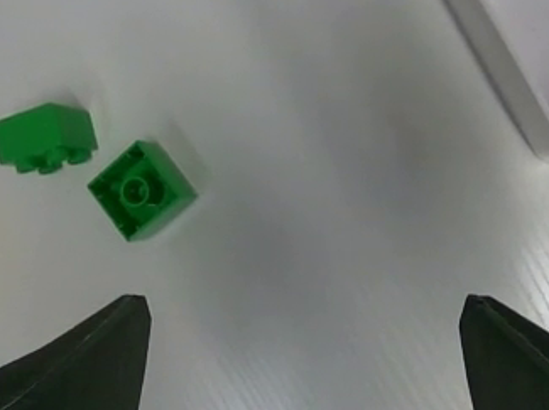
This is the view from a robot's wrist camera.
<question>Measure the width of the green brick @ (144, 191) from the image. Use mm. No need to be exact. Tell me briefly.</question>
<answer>36 millimeters, roughly.</answer>
